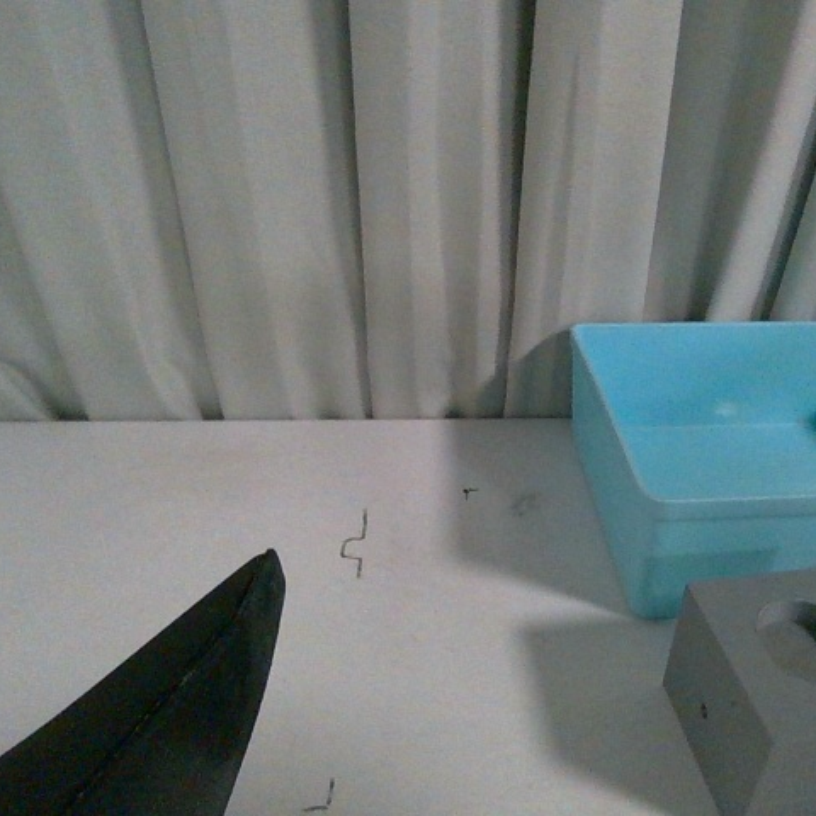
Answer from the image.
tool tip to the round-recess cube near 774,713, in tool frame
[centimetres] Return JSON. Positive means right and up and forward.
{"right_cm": 11.2, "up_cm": -17.7, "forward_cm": 10.3}
